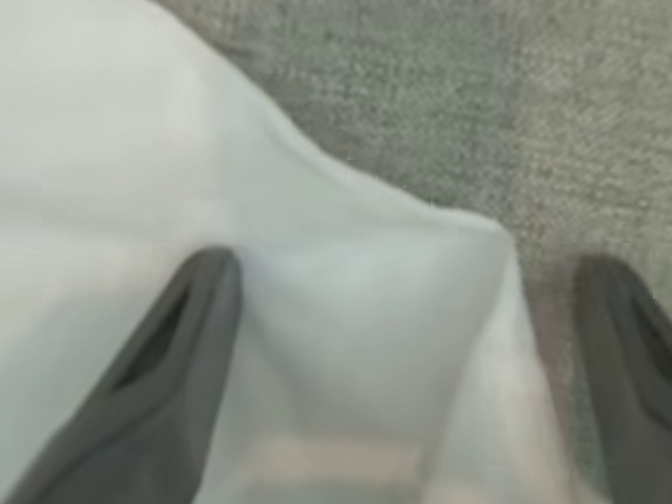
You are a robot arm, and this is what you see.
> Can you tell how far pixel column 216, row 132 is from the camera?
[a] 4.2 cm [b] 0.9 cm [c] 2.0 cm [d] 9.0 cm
[d] 9.0 cm
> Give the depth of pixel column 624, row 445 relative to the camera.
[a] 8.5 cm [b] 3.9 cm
[a] 8.5 cm
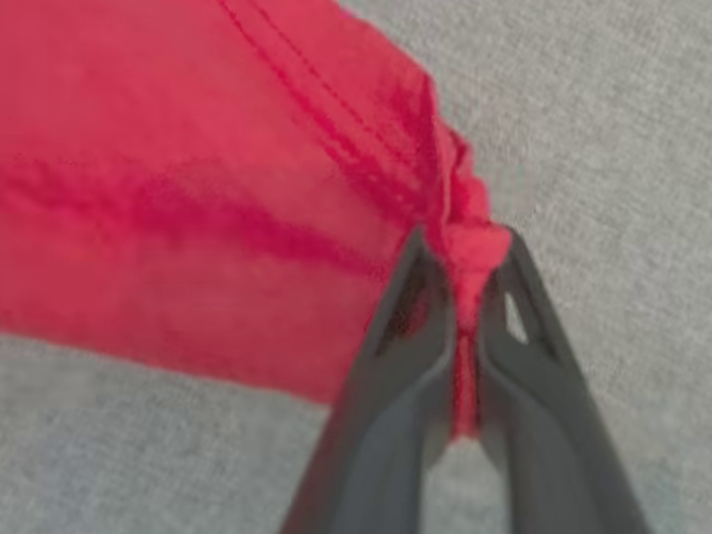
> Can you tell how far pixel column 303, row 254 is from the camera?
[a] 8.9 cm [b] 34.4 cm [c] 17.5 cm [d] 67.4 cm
[c] 17.5 cm
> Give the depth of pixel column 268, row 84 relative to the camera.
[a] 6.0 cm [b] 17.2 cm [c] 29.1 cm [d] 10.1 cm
[b] 17.2 cm
